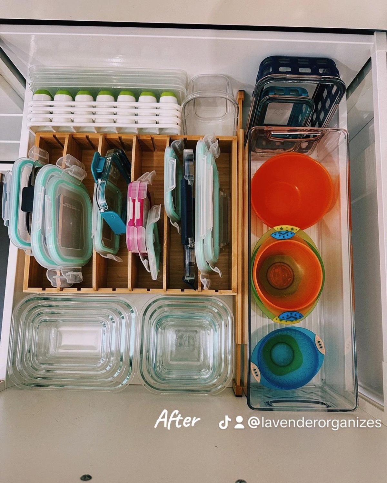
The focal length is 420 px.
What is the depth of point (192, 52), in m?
0.69
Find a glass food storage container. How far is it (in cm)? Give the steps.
Pixel: (72, 342)
Edges: (9, 345), (136, 341)
Span in the image = √((136 − 9)² + (345 − 341)²) = 127 px
True span ≈ 23.0 cm
Depth = focal length × true span ÷ span in the image = 420 × 23.0 ÷ 127 = 76.1 cm
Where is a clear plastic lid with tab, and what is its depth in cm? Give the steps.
Pixel: (188, 218)
Edges: (187, 149), (191, 287)
Span in the image = √((191 − 187)² + (287 − 149)²) = 138 px
True span ≈ 22.7 cm
Depth = focal length × true span ÷ span in the image = 420 × 22.7 ÷ 138 = 69.1 cm
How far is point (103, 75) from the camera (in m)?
0.74
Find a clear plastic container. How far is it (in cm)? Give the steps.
Pixel: (336, 278)
Edges: (307, 129), (315, 409)
Span in the image = √((315 − 307)² + (409 − 129)²) = 280 px
True span ≈ 48.8 cm
Depth = focal length × true span ÷ span in the image = 420 × 48.8 ÷ 280 = 73.2 cm
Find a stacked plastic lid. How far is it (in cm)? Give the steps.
Pixel: (108, 80)
Edges: (29, 77), (186, 82)
Span in the image = √((186 − 29)² + (82 − 77)²) = 157 px
True span ≈ 27.4 cm
Depth = focal length × true span ÷ span in the image = 420 × 27.4 ÷ 157 = 73.3 cm
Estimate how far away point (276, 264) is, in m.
0.75
